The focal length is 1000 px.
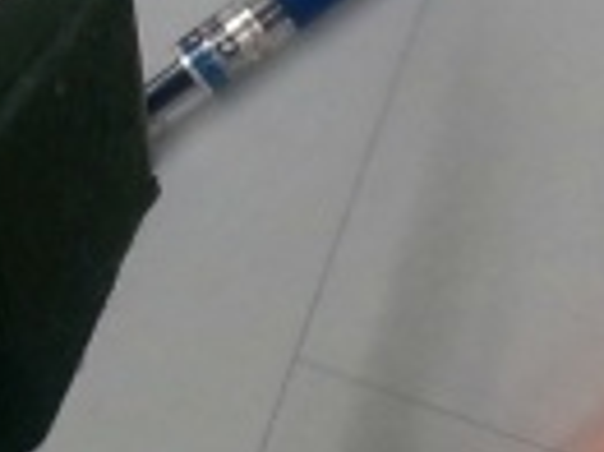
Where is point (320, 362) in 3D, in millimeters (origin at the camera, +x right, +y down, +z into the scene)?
(4, 23, 174)

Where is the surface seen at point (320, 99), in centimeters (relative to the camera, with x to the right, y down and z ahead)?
(0.4, -2.4, 18.4)

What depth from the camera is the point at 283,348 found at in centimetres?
17.6

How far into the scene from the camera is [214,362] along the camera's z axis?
17.8 cm

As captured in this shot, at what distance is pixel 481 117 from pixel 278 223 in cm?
4.1

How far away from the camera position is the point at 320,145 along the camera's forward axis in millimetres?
182

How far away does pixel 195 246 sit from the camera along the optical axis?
18.3 centimetres

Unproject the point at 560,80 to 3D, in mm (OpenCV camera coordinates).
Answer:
(46, -26, 175)

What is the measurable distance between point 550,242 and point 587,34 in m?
0.039

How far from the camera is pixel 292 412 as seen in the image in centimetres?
17.3

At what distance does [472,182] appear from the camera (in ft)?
0.573

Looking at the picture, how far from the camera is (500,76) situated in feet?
0.581

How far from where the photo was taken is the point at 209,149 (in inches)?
7.32

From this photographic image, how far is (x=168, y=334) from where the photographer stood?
0.181 metres
